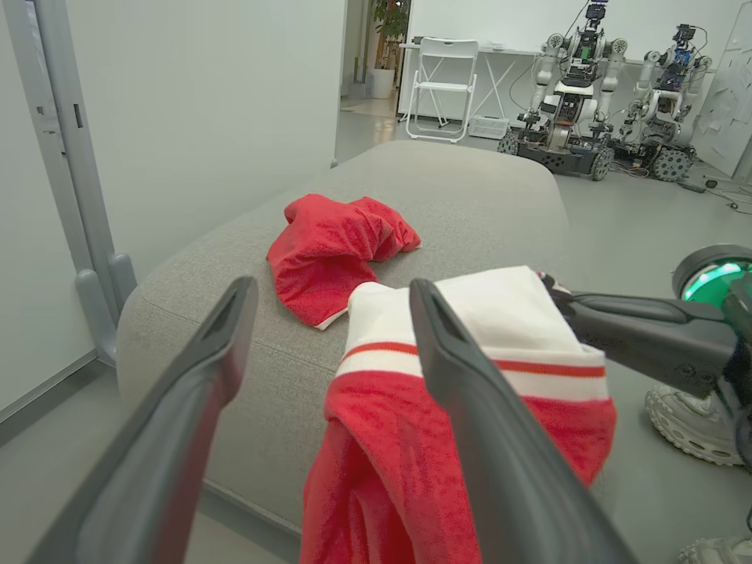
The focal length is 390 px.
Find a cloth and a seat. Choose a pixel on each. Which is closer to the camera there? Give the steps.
Cloth: pixel (340, 236), depth ≈ 35.8 cm
Seat: pixel (441, 49), depth ≈ 286.8 cm
Comparison: 35.8 < 286.8
Answer: cloth
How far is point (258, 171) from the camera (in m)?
1.00
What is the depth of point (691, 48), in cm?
211.0
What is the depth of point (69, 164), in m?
0.57
